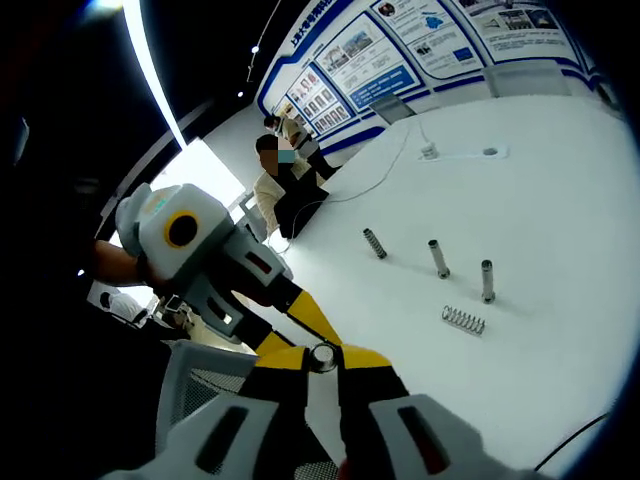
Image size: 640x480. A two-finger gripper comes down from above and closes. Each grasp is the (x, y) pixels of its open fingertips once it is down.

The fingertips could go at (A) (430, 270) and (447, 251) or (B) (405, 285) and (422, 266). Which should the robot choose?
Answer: A

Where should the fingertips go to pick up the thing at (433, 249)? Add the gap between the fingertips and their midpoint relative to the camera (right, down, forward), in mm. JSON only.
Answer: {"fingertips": [[427, 265], [452, 254]], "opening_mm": 34, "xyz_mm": [138, 15, 224]}

